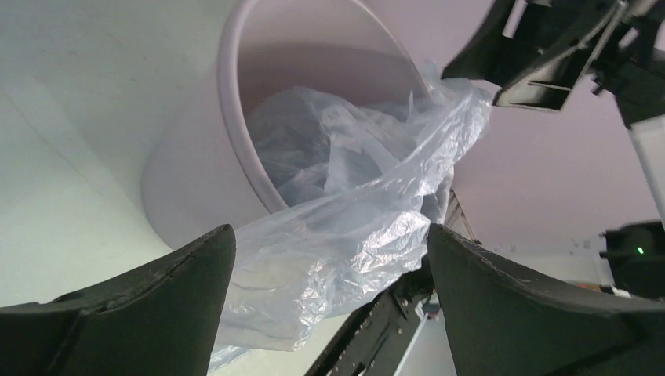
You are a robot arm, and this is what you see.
1. What distance is there between the spot at pixel (187, 83) and the bag at (345, 243) (m)? Reply in plain English.
Going straight from the spot at pixel (187, 83) to the bag at (345, 243) covers 0.381 m.
2. Report the depth value at the bag at (345, 243). [m] Reply in plain English.
The estimated depth of the bag at (345, 243) from the camera is 0.201 m.
3. How far apart are the spot at pixel (230, 100) and the spot at pixel (573, 168) in real space, point to point (m)? Reply in plain English.
The spot at pixel (230, 100) and the spot at pixel (573, 168) are 0.820 m apart.
4. So how far is the spot at pixel (285, 250) from the spot at pixel (503, 56) (m)? Reply in plain English.
Measured in 3D, the distance from the spot at pixel (285, 250) to the spot at pixel (503, 56) is 0.335 m.
